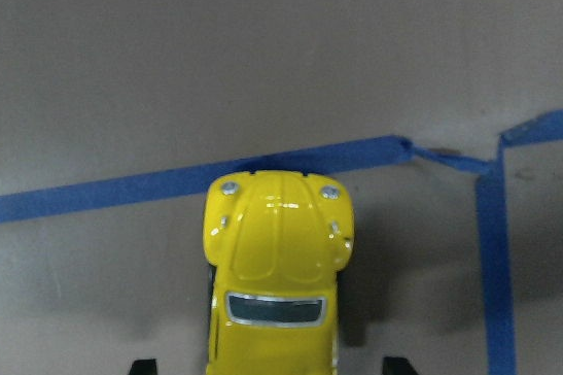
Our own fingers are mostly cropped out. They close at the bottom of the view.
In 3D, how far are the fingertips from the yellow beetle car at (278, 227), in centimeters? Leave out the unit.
5.1
